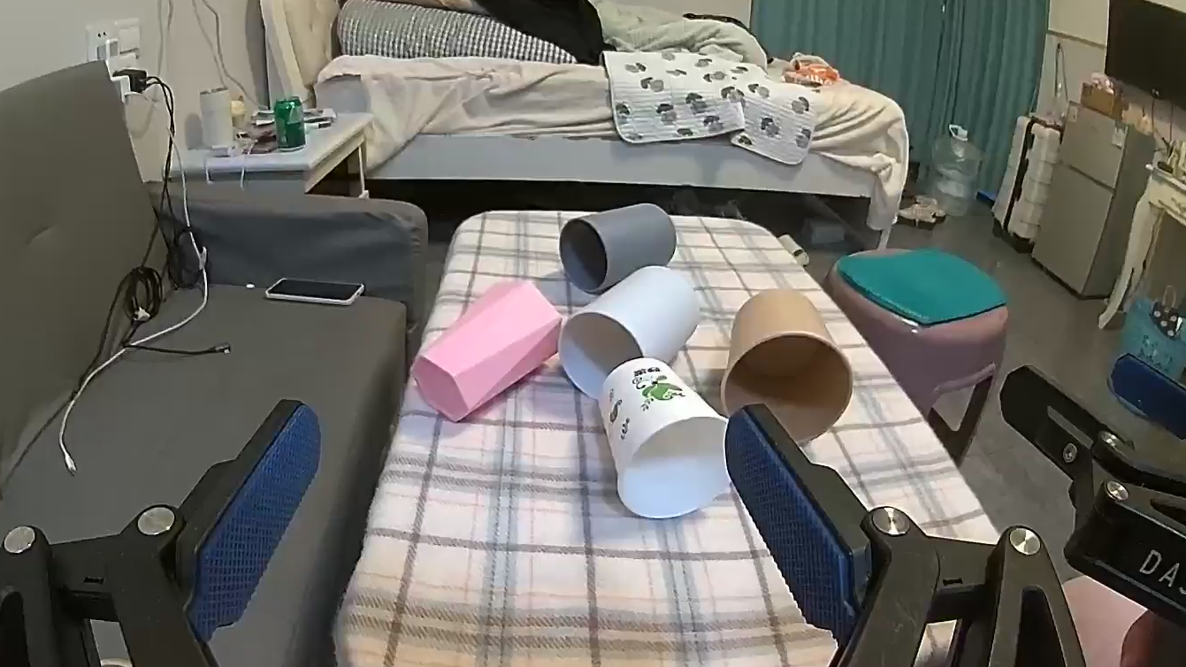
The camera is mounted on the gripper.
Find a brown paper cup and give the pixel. 788,360
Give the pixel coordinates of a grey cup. 616,247
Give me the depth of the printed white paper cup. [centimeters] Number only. 25.6
